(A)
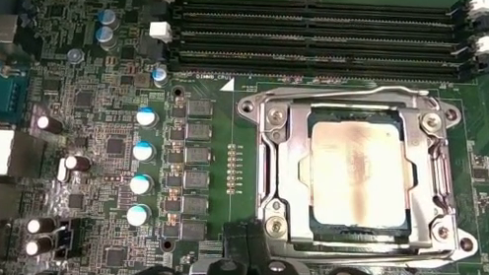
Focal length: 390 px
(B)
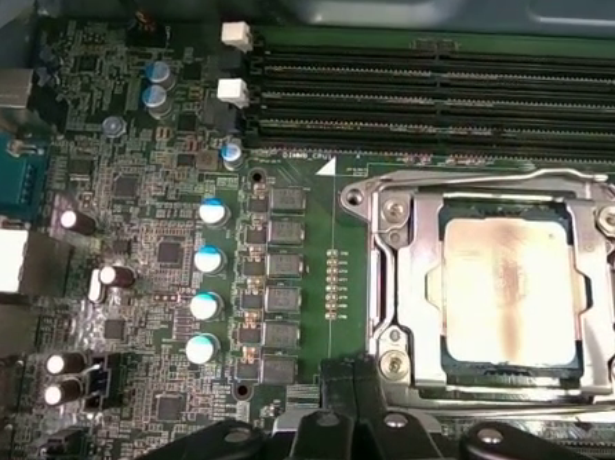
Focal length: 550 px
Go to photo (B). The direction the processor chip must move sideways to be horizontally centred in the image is left.
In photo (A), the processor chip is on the right.
